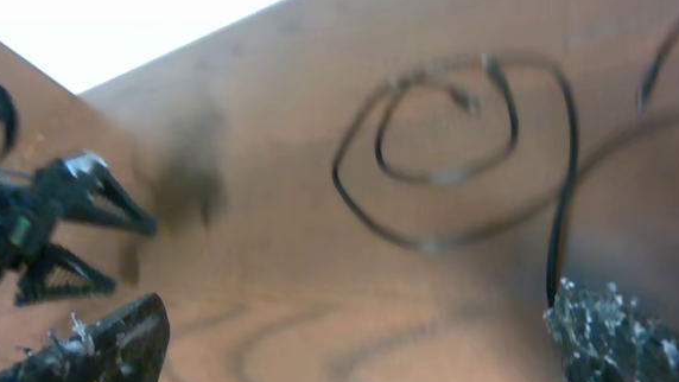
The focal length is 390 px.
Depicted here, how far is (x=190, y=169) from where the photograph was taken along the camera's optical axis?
19.64 inches

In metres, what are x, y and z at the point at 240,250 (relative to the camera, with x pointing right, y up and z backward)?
(-0.094, -0.057, -0.371)

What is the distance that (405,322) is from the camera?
0.26m

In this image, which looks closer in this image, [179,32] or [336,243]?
[336,243]

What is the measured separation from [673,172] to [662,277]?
0.07m

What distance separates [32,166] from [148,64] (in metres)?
0.33

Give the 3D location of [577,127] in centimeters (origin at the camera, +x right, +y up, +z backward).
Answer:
(17.0, 4.5, -26.9)

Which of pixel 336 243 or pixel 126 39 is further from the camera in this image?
pixel 126 39

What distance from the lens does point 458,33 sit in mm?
386

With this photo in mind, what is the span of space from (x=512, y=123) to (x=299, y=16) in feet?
1.35

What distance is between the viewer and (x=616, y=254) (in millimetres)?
215

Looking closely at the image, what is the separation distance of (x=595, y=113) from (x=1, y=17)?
43.70 inches

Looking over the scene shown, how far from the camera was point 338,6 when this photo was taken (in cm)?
54.4

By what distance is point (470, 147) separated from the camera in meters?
0.30

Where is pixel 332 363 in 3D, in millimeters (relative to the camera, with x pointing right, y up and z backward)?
(-4, -118, -264)

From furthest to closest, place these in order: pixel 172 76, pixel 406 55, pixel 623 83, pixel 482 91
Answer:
1. pixel 172 76
2. pixel 406 55
3. pixel 482 91
4. pixel 623 83

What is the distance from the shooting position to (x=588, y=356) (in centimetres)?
8.0

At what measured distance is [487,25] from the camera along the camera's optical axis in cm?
37.2

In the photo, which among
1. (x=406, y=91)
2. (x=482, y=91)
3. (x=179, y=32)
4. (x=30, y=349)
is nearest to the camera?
(x=482, y=91)

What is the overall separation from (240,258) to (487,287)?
22.4 centimetres

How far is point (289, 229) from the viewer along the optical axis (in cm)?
35.4

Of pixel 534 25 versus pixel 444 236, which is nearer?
pixel 444 236

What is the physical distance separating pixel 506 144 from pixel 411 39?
18.9 cm
